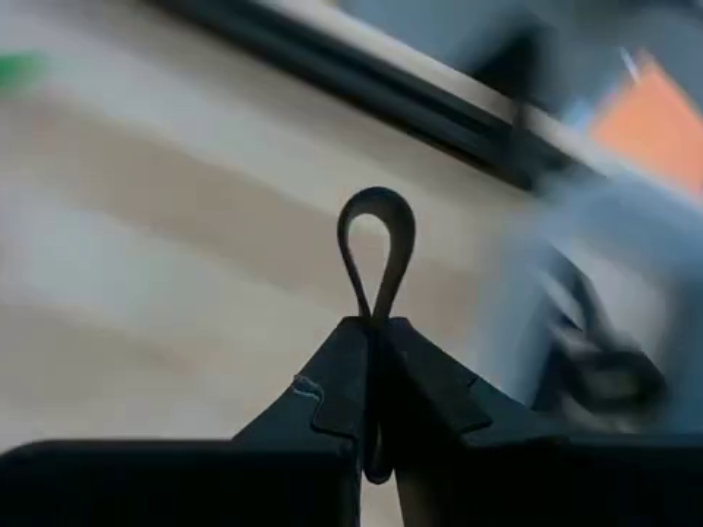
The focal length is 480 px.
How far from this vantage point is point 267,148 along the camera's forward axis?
223 millimetres

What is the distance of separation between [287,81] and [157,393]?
0.510 ft

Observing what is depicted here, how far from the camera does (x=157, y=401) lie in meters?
0.205

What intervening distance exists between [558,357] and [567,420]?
3.1 cm

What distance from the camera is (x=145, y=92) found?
21.1cm

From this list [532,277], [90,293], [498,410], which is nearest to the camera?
[498,410]

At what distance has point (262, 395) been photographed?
0.710ft

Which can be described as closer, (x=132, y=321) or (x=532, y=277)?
(x=132, y=321)

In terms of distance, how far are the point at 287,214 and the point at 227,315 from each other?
5.4cm

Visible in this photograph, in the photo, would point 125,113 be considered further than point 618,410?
No

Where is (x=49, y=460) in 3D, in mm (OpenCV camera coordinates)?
(-22, 14, 33)

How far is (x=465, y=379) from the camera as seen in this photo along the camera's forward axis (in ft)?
0.249

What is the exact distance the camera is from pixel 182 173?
0.700 ft

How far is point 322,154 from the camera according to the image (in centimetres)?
22.9

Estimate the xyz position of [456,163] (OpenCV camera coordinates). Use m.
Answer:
(0.053, -0.051, 0.245)

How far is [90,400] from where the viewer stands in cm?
19.9

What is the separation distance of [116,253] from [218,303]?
0.049 metres

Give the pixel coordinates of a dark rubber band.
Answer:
(375,253)
